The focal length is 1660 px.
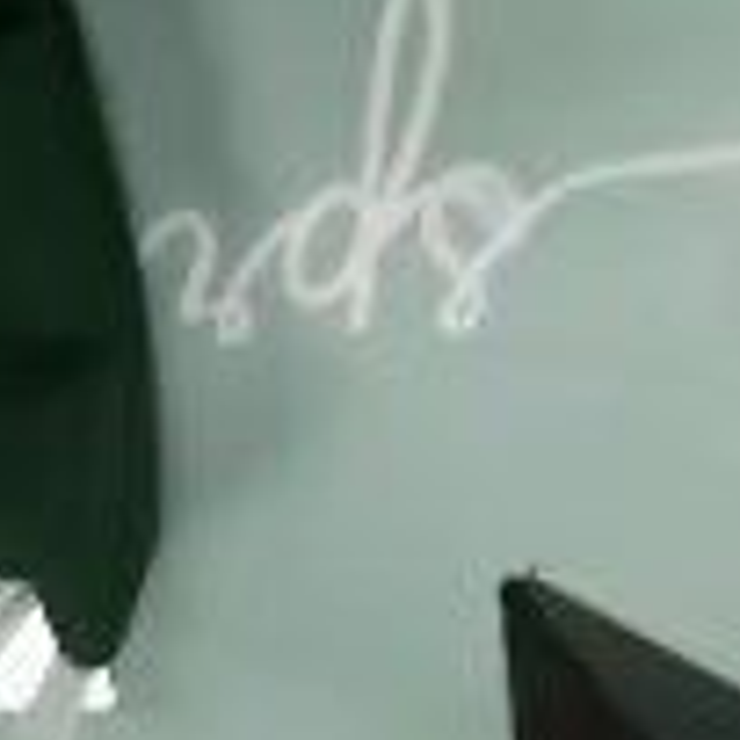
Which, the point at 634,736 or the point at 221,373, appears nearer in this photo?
the point at 634,736

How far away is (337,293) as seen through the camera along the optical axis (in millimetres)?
218

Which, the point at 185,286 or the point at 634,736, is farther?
the point at 185,286

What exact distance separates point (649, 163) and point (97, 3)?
7.1 cm

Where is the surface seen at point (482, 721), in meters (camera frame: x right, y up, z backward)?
(0.016, -0.051, -0.246)

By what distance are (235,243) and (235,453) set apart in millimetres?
32

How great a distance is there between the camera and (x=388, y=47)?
20.1 cm

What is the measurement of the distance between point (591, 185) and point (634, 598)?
0.196 feet

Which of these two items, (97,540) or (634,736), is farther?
(97,540)

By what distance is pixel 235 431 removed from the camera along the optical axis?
9.15 inches

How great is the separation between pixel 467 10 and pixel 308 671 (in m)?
0.104

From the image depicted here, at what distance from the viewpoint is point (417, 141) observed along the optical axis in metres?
0.206

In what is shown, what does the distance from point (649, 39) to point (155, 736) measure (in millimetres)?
135

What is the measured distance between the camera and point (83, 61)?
0.211 metres

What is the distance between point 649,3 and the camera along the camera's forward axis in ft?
0.630

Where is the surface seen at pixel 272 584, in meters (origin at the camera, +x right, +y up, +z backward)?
(-0.014, -0.031, -0.243)

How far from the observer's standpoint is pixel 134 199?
219 millimetres

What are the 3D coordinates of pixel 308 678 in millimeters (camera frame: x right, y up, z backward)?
(-9, -46, -250)

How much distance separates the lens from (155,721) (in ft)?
0.857

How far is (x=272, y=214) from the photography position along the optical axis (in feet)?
0.706
